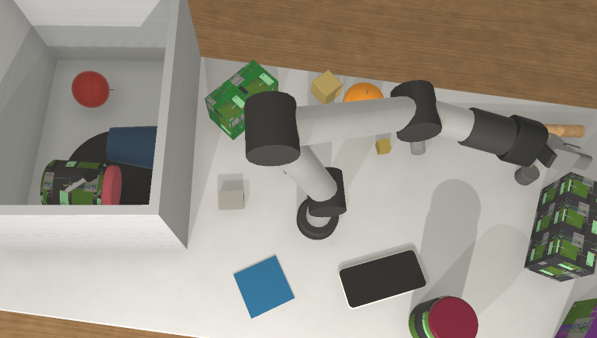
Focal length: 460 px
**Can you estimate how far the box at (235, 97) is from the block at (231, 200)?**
18.6cm

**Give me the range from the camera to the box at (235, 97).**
83.2cm

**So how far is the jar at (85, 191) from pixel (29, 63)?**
28.4cm

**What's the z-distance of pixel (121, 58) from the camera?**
92.7cm

